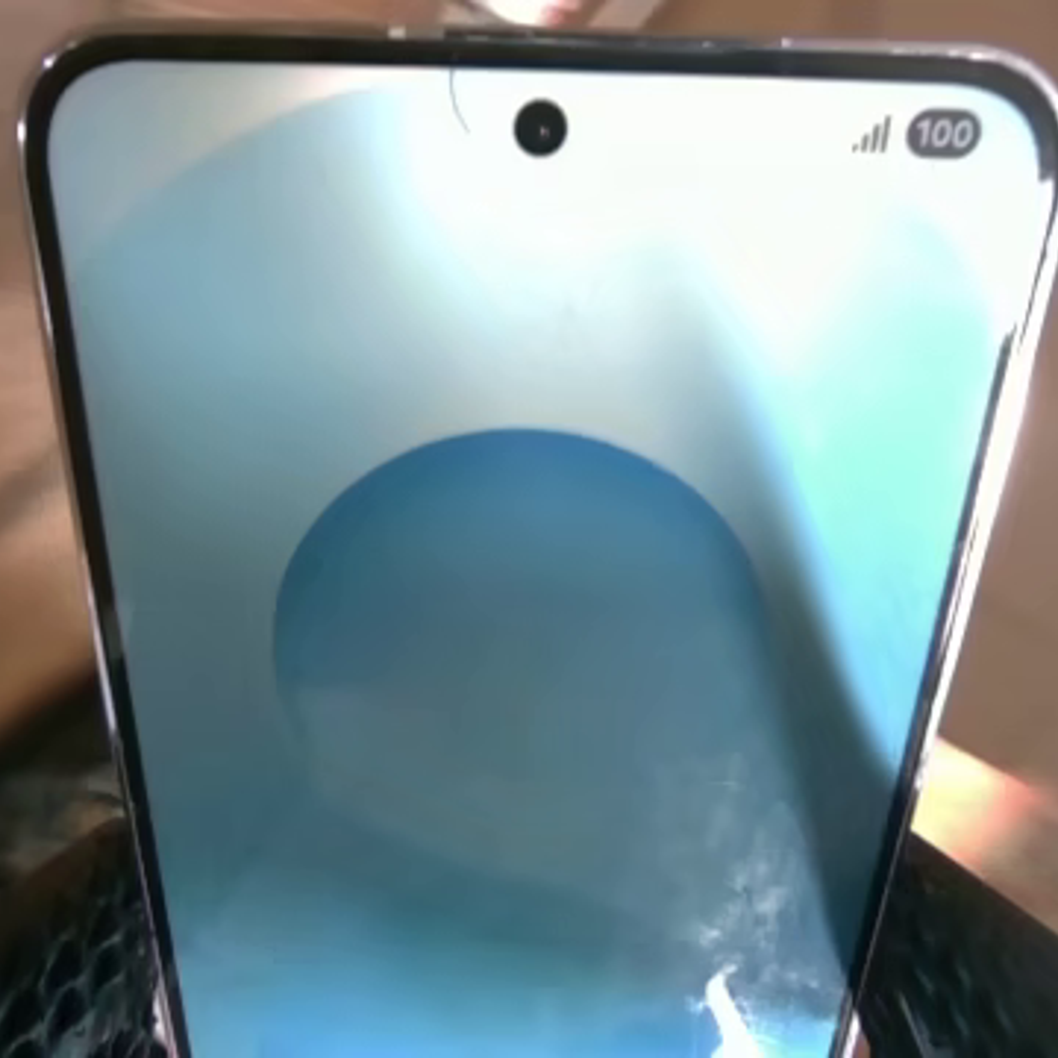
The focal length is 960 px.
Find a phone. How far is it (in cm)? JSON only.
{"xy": [548, 312], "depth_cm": 6.7}
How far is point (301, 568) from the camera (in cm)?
7.5
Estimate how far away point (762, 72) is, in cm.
6.1
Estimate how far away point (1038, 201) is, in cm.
6.4
